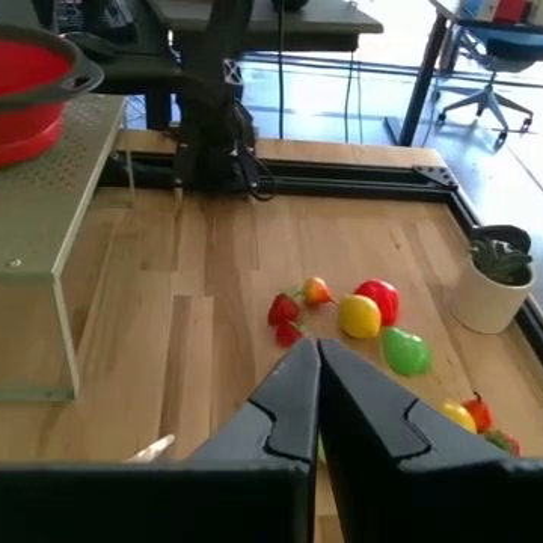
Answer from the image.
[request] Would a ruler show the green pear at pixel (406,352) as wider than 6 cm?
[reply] no
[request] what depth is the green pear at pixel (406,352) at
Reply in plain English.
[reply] In camera coordinates, the green pear at pixel (406,352) has a depth of 50.6 cm.
